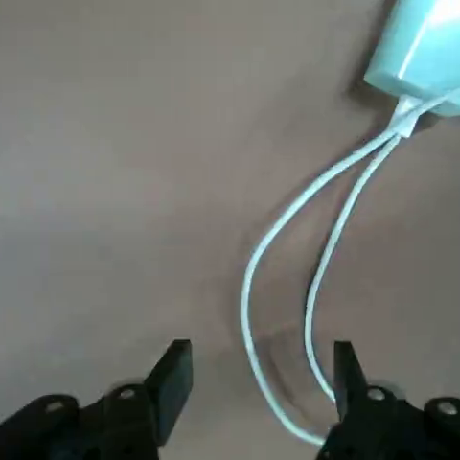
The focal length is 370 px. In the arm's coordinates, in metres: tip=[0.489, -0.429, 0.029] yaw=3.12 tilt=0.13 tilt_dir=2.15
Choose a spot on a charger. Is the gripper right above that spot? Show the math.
Charger: at (441, 44)
Where the gripper would land: (263, 321)
Offset right in the picture ~ 0.069 m
Offset up in the picture ~ 0.123 m
Picture right, in the arm's axes = (cos(yaw), sin(yaw)) = (cos(3.12), sin(3.12)) = (-1.000, 0.022)
Picture up, in the arm's axes = (-sin(yaw), cos(yaw)) = (-0.022, -1.000)
Move = offset right * picture right + offset up * picture up = 0.069 * (-1.000, 0.022) + 0.123 * (-0.022, -1.000) = (-0.072, -0.121) m
Goal = tip + move = (0.489, -0.429) + (-0.072, -0.121) = (0.417, -0.550) m
Length of the move = sqrt((-0.072)**2 + (-0.121)**2) = 0.141 m
Lined up (within 0.02 m)? 0.141 >= 0.02, so no
